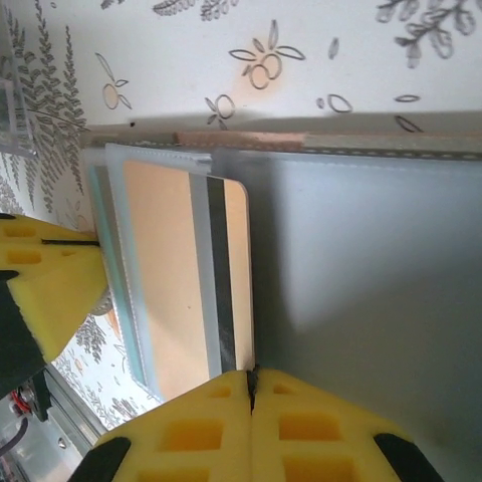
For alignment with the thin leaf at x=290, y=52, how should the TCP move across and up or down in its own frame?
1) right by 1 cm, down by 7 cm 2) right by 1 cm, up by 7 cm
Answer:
2
